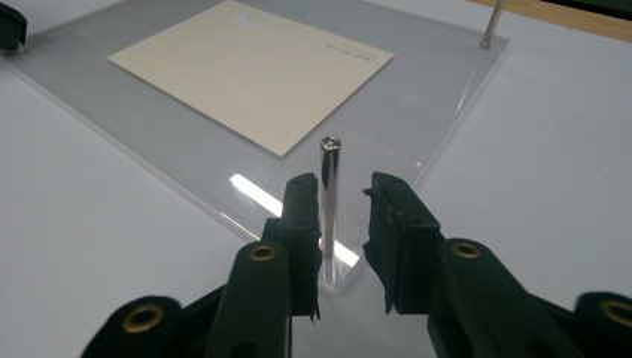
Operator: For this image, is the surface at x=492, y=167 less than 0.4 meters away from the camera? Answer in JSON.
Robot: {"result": true}
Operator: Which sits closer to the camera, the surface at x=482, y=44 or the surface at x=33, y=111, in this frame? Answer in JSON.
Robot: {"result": "surface at x=33, y=111"}
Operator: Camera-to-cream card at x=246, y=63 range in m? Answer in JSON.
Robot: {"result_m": 0.247}
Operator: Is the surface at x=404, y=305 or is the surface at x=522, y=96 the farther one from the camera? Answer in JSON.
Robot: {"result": "surface at x=522, y=96"}
